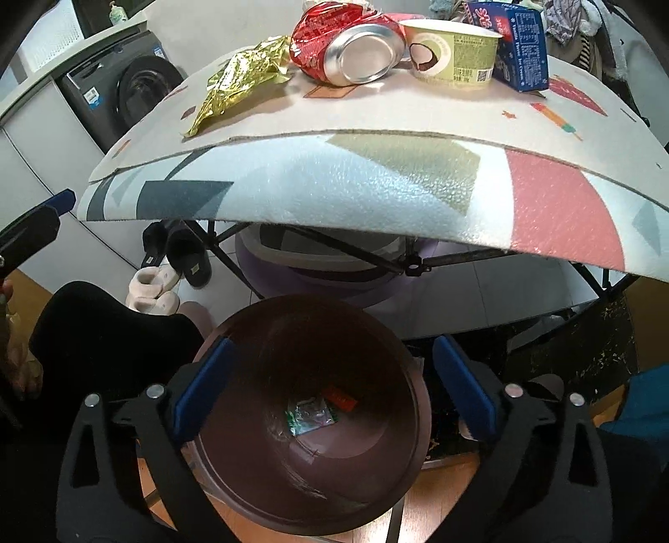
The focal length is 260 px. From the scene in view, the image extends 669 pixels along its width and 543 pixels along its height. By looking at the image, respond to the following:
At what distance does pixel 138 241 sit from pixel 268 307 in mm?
931

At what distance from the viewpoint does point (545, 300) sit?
0.511 m

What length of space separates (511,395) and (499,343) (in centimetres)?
57.6

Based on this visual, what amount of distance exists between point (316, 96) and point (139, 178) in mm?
186

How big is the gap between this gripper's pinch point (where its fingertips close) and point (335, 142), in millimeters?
109

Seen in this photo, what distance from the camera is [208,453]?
20.6 cm

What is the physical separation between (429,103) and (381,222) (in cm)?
10.5

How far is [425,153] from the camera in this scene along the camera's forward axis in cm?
11.9

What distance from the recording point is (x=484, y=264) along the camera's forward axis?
0.604 m

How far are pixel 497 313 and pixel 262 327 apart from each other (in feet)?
1.789

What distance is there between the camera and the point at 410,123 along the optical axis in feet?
0.435

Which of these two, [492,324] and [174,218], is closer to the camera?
[174,218]

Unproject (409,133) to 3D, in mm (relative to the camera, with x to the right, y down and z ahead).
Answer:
(42, -76, 128)

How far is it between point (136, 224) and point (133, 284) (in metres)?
0.297

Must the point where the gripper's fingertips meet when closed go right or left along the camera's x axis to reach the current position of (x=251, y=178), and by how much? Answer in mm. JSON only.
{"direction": "left", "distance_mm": 50}

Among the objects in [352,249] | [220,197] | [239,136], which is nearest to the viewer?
[220,197]

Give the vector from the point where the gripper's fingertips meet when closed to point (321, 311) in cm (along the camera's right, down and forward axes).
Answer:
(-1.5, 1.0, 14.5)

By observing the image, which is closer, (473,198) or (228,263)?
(473,198)

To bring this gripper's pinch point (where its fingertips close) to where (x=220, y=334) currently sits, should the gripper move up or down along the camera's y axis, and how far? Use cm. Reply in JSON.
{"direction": "down", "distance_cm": 3.7}

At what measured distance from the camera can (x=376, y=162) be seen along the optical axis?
12.3 centimetres

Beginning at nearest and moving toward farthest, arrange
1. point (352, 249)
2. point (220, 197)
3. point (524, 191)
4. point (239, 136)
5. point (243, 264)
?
point (524, 191) → point (220, 197) → point (239, 136) → point (352, 249) → point (243, 264)

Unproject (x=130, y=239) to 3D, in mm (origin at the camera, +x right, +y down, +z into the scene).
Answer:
(-811, -113, 785)

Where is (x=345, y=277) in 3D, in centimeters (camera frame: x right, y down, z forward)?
(2.0, 1.9, 49.3)

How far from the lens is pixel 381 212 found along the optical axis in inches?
4.54

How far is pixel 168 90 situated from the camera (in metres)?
0.812

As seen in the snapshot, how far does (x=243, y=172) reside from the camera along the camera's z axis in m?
0.143
